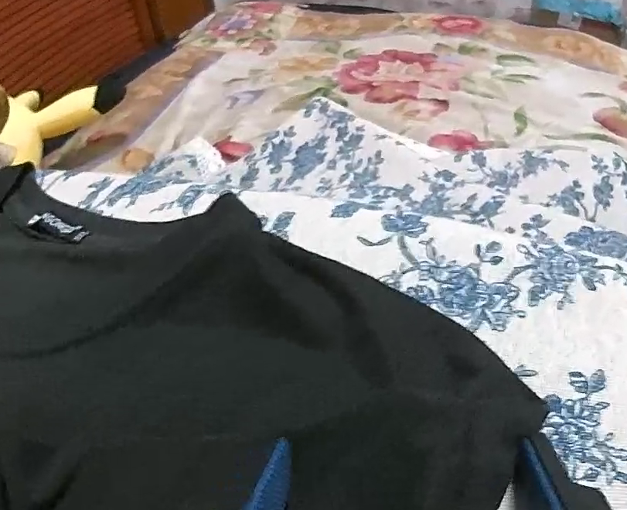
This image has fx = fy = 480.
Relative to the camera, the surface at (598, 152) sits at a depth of 43 cm.
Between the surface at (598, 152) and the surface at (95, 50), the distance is 114 cm.
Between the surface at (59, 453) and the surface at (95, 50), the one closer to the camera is the surface at (59, 453).
